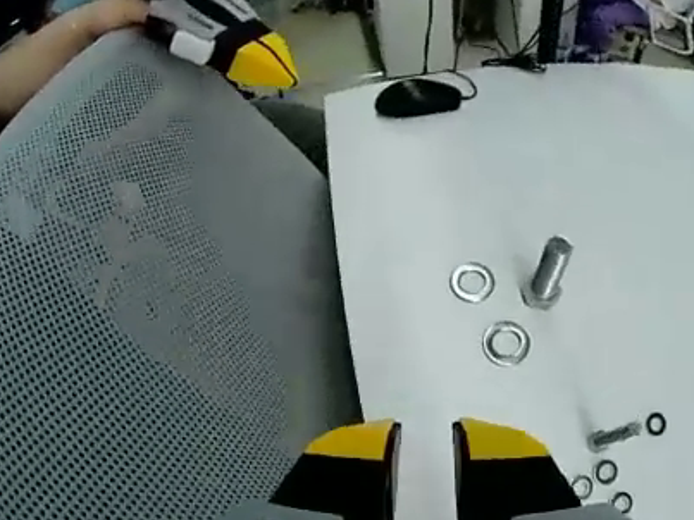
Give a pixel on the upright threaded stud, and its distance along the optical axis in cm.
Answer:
[546,271], 22.4 cm

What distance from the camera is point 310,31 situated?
3122 millimetres

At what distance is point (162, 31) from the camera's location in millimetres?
211

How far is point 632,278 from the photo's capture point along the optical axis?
245 millimetres

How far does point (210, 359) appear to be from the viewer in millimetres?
192

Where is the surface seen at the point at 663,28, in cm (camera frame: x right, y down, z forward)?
(175.2, -140.6, 116.8)

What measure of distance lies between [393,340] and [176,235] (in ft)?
0.57

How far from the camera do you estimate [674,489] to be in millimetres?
139

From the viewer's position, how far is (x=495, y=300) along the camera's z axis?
0.27 metres

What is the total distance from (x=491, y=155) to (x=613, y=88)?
0.30 metres

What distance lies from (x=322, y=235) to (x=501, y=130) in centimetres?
24.7

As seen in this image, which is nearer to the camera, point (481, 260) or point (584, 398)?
point (584, 398)

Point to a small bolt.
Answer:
(613, 438)

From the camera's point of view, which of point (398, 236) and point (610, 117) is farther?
point (610, 117)

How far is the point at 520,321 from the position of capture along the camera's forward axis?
254 mm

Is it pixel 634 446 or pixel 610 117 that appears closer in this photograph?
pixel 634 446

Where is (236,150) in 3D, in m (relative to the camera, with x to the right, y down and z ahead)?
(-0.095, -0.090, 0.286)

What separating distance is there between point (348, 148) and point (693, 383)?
433 millimetres

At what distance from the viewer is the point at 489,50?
2.01 metres
